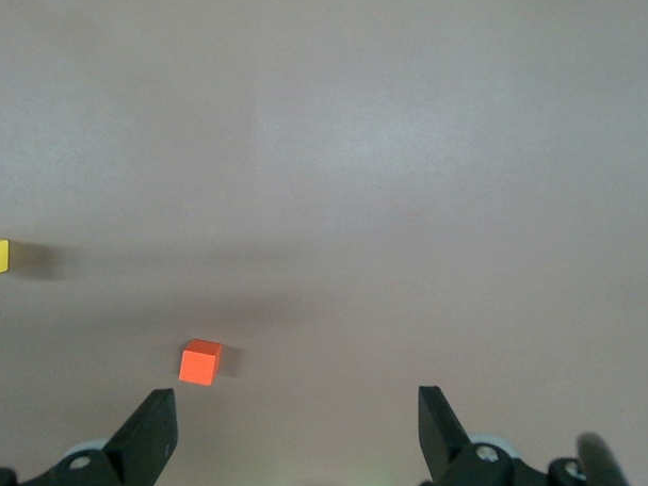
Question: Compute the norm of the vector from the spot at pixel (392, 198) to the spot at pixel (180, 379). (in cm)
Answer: Around 42.9 centimetres.

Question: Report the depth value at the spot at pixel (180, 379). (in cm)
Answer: Around 62.7 centimetres.

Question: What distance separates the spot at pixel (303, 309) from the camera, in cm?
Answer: Around 66.8 centimetres.

